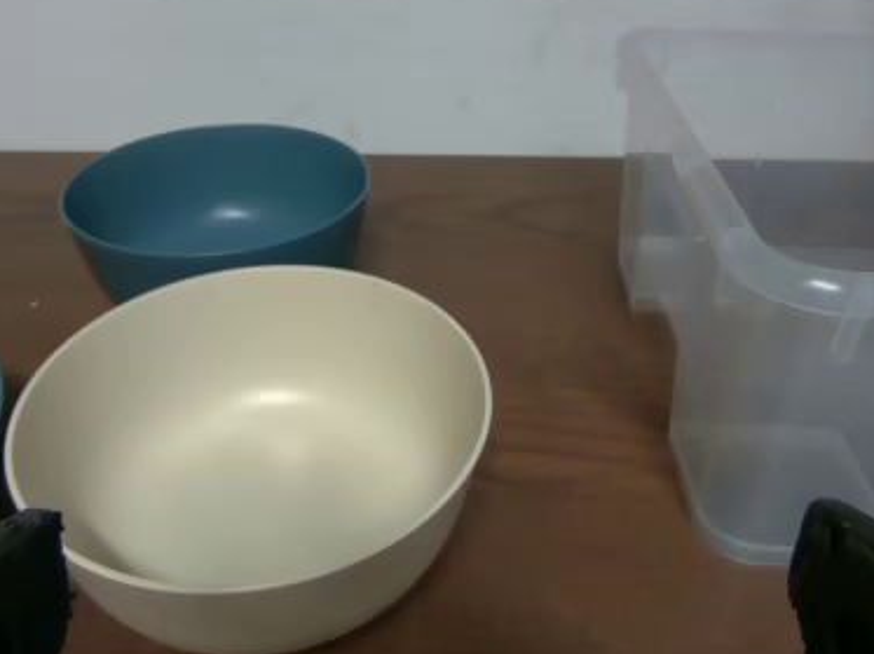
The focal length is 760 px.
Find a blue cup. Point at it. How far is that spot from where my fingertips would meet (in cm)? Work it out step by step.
Where the fingertips would meet: pixel (407, 545), depth ≈ 9.5 cm
Blue cup: pixel (230, 195), depth ≈ 49.4 cm
Ahead = object depth − fingertip depth = 49.4 − 9.5 = 39.9 cm
Right of the fingertips ≈ -11.8 cm
Down from the fingertips ≈ -8.6 cm
Straight-line distance = √(ahead² + right² + down²) = √(39.9² + (-11.8)² + (-8.6)²) = 42.5 cm
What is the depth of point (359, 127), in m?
0.61
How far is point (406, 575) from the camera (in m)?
0.24
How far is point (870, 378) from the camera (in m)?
0.23
